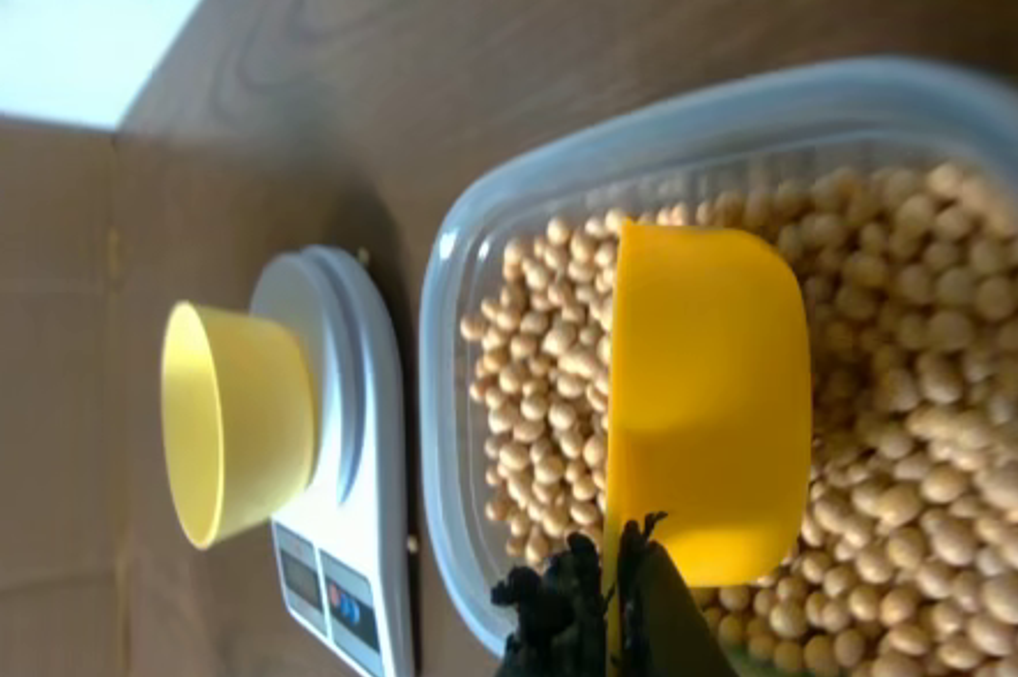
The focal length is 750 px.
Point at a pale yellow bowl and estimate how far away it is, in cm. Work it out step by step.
Location: (233, 369)
Edge pixels: (238, 314), (238, 530)
Span in pixels = 530 − 314 = 216 px
Real span ≈ 10.1 cm
Distance from the camera = focal length × real span ÷ span in pixels = 750 × 10.1 ÷ 216 = 35.1 cm
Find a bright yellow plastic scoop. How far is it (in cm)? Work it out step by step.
Location: (710, 367)
Edge pixels: (703, 584), (718, 232)
Span in pixels = √((718 − 703)² + (584 − 232)²) = 352 px
Real span ≈ 5.8 cm
Distance from the camera = focal length × real span ÷ span in pixels = 750 × 5.8 ÷ 352 = 12.4 cm
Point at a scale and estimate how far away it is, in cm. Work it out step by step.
Location: (342, 526)
Edge pixels: (317, 246), (357, 670)
Span in pixels = √((357 − 317)² + (670 − 246)²) = 426 px
Real span ≈ 22.1 cm
Distance from the camera = focal length × real span ÷ span in pixels = 750 × 22.1 ÷ 426 = 38.9 cm
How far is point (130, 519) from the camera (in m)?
1.001
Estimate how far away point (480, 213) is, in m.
0.183
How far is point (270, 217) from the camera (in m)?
0.521
